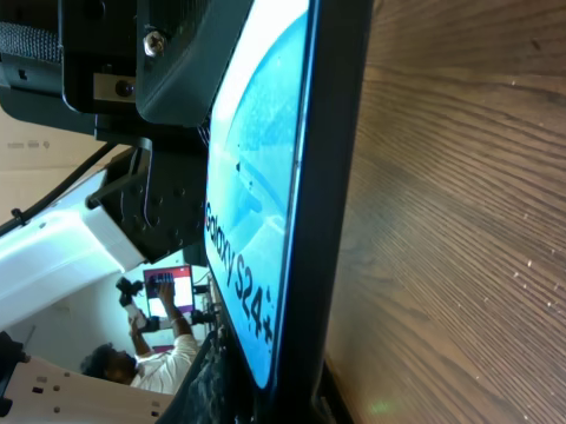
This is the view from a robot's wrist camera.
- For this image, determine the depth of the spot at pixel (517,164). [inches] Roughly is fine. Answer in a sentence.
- The distance between the lens and the spot at pixel (517,164) is 8 in.
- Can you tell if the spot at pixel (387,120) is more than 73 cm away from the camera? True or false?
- False.
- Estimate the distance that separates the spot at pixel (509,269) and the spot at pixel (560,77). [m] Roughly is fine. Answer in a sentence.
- The estimated distance from the spot at pixel (560,77) to the spot at pixel (509,269) is 0.09 m.
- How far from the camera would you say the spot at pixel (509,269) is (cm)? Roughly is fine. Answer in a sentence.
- The distance between the lens and the spot at pixel (509,269) is 21 cm.
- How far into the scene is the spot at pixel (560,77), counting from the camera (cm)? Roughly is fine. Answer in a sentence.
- From the lens, the spot at pixel (560,77) is about 17 cm away.
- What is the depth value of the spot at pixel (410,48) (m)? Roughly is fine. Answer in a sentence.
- The z-distance from the camera to the spot at pixel (410,48) is 0.27 m.
